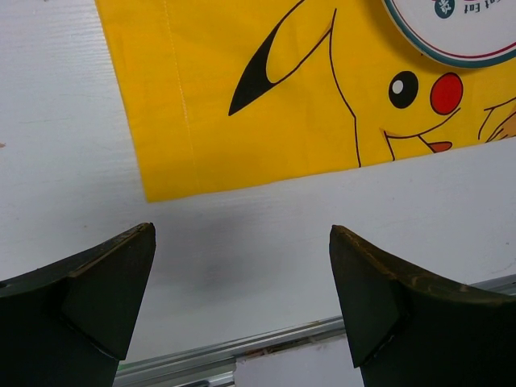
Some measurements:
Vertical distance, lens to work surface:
249 mm.
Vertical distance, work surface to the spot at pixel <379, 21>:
0 mm.
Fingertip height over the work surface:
113 mm.
